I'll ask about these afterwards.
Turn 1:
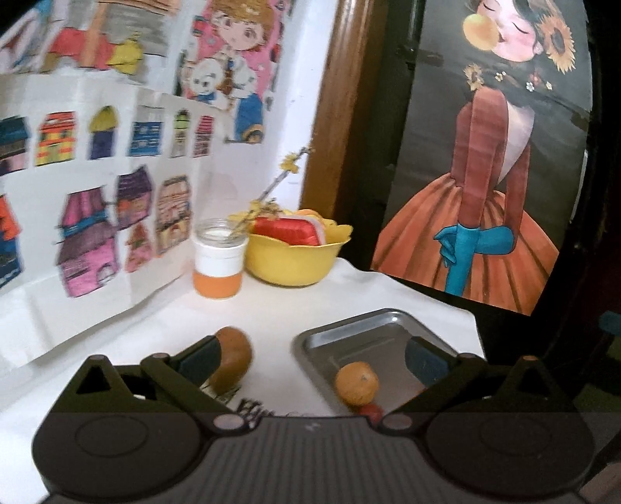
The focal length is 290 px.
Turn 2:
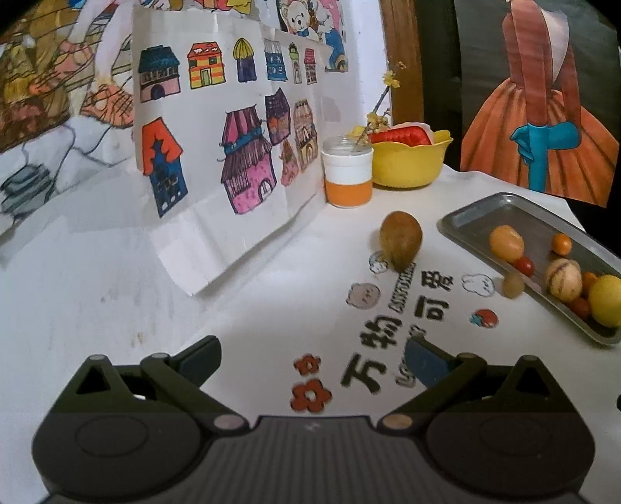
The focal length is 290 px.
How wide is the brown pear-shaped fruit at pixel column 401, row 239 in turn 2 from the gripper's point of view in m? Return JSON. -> {"estimate_m": 0.051}
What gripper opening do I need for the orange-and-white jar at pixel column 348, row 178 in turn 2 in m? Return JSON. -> {"estimate_m": 0.078}
